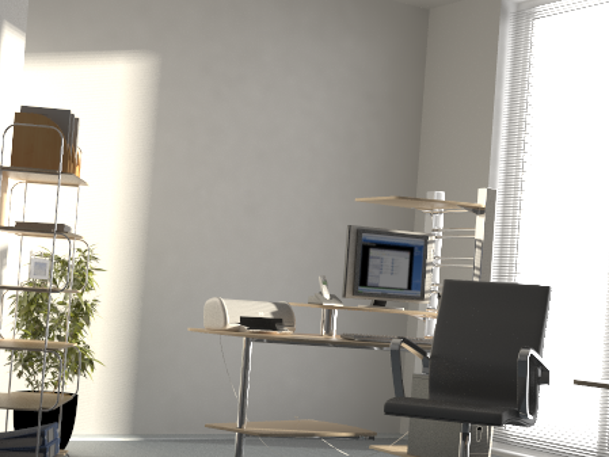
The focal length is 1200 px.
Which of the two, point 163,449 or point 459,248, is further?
point 459,248

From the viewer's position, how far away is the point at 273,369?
7.77 meters

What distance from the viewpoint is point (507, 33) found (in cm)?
774

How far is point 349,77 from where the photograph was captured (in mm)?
8080

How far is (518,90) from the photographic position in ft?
25.3

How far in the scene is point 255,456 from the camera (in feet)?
22.5

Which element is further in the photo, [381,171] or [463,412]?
[381,171]

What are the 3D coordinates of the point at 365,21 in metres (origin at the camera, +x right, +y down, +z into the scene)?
(0.42, -1.40, 8.15)

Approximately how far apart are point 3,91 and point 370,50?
309cm

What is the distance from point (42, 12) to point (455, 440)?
3.39 meters

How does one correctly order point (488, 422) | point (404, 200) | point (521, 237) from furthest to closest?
point (521, 237) > point (404, 200) > point (488, 422)

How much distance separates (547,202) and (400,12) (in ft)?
6.11

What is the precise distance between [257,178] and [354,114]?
862 millimetres

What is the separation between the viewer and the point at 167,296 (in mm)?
7416

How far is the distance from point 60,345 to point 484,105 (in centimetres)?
347

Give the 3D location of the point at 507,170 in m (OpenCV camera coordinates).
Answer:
(1.30, -0.37, 7.64)

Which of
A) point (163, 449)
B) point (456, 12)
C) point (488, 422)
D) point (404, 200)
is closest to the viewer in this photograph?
point (488, 422)

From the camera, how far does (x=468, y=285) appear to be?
5.23 metres

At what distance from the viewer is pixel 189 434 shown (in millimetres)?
7462

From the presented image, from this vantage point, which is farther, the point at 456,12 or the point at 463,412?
the point at 456,12

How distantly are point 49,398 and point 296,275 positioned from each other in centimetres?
258

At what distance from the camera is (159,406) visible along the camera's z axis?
738 cm

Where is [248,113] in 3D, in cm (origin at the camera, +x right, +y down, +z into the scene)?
(-35, -73, 770)
